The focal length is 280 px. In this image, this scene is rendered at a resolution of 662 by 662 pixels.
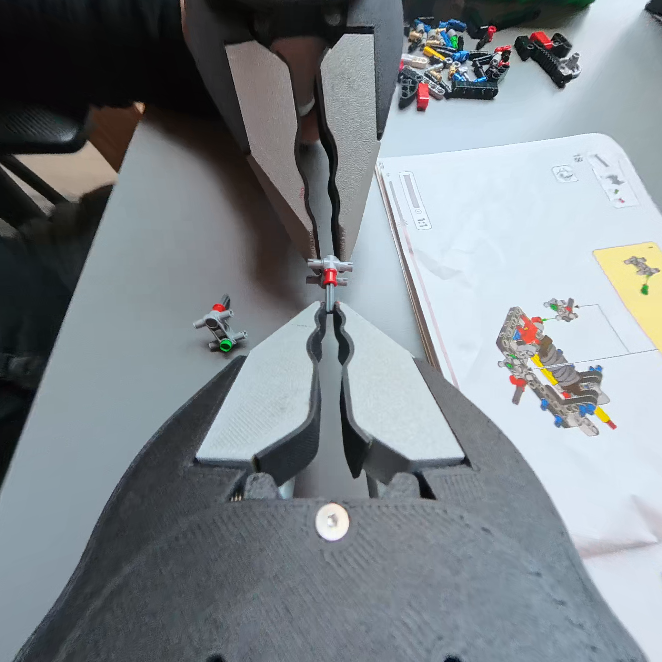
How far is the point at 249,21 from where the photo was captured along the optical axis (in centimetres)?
11.9

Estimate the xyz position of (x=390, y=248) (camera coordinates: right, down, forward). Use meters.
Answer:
(0.042, -0.059, 0.197)

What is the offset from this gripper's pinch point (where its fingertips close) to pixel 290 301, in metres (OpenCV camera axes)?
(-0.026, -0.005, 0.031)

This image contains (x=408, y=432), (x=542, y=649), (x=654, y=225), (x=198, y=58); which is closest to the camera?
(x=542, y=649)

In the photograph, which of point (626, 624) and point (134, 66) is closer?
point (626, 624)

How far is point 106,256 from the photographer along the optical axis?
19.5 centimetres

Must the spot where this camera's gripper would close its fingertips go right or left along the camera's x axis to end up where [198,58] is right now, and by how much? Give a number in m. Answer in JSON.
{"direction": "left", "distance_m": 0.056}

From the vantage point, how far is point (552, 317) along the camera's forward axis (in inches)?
6.81

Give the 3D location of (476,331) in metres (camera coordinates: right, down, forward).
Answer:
(0.088, 0.000, 0.169)

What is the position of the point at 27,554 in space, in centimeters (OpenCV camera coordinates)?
(-15.4, 11.3, 14.0)

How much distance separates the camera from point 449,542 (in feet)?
0.156

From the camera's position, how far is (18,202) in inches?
13.87

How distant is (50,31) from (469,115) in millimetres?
328

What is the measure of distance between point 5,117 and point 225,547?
0.414m

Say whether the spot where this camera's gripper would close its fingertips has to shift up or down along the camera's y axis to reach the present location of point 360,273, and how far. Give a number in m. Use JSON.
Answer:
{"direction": "up", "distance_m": 0.025}

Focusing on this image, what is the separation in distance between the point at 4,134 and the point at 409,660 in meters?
0.428

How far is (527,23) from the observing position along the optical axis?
276mm

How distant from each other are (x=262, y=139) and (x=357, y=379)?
117 mm

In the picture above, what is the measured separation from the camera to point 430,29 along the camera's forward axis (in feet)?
0.855

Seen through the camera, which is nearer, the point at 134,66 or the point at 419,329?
the point at 419,329

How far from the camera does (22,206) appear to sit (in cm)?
35.7

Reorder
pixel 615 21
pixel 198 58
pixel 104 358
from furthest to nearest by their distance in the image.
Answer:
pixel 615 21 > pixel 104 358 > pixel 198 58

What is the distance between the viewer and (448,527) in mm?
49

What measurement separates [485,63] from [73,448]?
43.4 cm

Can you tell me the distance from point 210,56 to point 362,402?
0.504 feet

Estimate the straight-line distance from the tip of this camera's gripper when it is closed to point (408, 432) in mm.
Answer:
93
